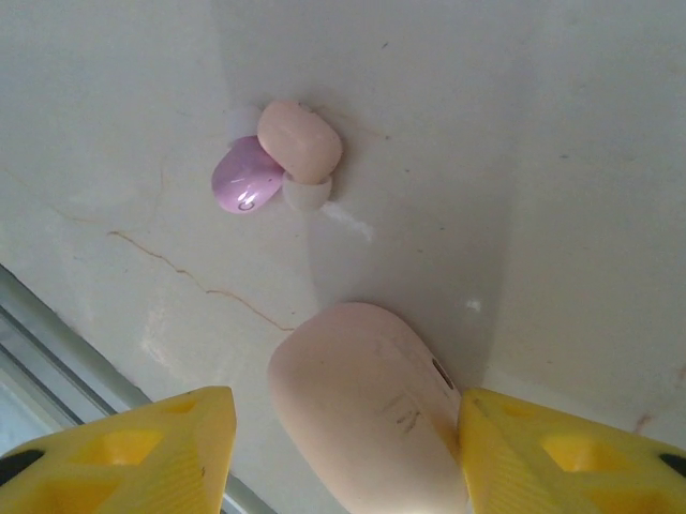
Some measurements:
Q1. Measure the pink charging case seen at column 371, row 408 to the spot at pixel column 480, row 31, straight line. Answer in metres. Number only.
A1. 0.081

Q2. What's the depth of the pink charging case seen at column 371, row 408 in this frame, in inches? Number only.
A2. 3.6

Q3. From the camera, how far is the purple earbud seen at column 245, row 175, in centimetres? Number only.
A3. 10.5

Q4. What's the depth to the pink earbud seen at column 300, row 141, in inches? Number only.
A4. 3.8

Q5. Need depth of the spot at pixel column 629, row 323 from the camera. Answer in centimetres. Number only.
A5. 8.7

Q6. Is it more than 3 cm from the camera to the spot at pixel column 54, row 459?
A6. yes

